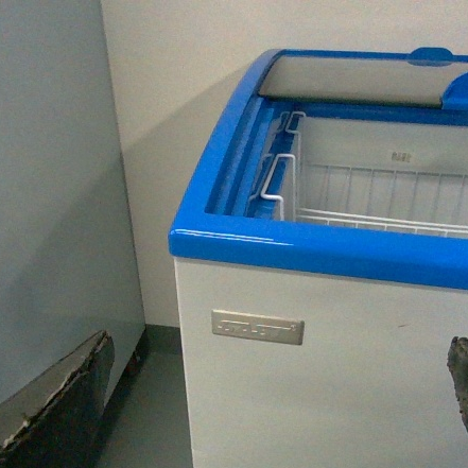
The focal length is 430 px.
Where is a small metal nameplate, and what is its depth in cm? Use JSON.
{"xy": [256, 328], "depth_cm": 33.4}
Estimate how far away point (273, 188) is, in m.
0.44
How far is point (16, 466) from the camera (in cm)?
6.4
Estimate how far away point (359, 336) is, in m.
0.32
